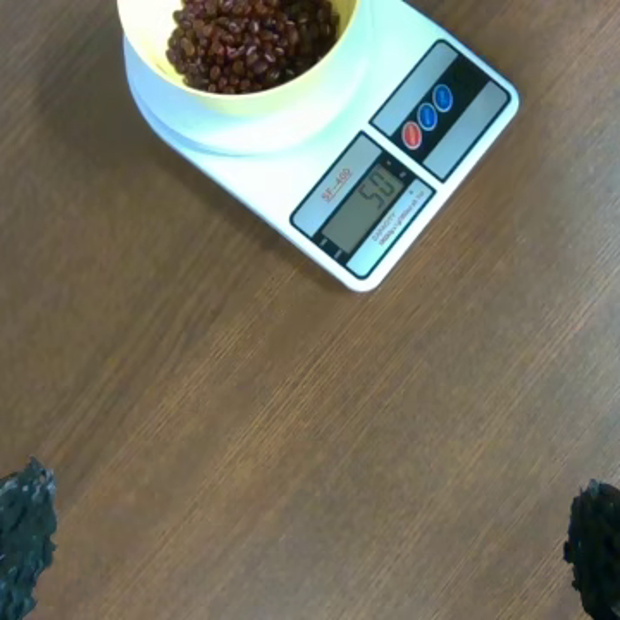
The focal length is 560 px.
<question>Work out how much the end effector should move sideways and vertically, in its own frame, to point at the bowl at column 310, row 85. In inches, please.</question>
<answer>0.2 in left and 2.0 in up.</answer>
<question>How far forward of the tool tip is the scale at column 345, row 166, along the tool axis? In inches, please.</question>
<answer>9.9 in.</answer>
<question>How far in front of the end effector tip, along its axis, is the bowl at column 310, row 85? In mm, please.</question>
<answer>233 mm.</answer>
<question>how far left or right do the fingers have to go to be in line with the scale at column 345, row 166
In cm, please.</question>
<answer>1.4 cm right.</answer>
